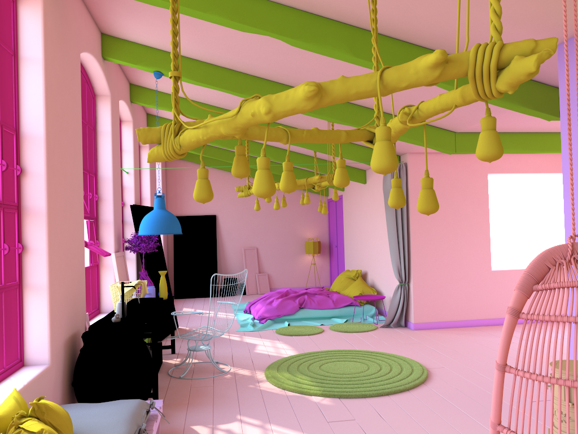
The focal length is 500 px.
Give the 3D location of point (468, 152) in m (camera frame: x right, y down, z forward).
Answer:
(2.39, -0.94, 6.66)

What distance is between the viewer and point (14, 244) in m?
3.78

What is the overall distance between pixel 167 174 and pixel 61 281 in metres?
9.70

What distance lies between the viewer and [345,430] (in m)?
4.21

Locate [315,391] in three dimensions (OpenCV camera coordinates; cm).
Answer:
(27, 173, 512)

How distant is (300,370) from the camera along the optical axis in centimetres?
587

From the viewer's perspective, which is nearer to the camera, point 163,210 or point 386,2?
point 386,2

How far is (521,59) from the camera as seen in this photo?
1663 mm

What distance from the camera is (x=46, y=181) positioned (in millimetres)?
3923

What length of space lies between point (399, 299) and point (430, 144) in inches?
120

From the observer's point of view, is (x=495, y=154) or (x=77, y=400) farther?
(x=77, y=400)

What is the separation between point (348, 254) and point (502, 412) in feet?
25.4

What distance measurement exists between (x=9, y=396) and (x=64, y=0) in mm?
3424

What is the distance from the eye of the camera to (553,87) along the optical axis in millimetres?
4619

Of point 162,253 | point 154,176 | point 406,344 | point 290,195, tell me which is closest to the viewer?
point 406,344

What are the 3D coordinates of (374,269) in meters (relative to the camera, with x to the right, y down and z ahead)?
(1.75, 0.95, 10.22)

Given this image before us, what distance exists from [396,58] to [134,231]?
5417mm

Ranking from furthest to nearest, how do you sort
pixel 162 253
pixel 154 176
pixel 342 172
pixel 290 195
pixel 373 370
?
pixel 290 195, pixel 154 176, pixel 162 253, pixel 373 370, pixel 342 172

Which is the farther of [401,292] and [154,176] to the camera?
[154,176]

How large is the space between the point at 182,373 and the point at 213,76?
3658 millimetres

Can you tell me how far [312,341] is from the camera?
7682 mm

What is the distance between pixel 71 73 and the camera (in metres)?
4.67

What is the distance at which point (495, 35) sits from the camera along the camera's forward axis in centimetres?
178
